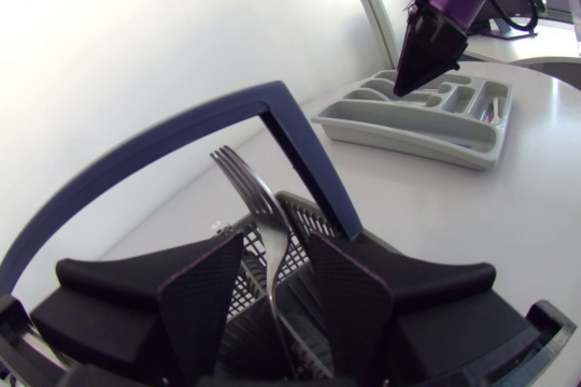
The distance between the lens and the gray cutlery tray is 28.7 cm.
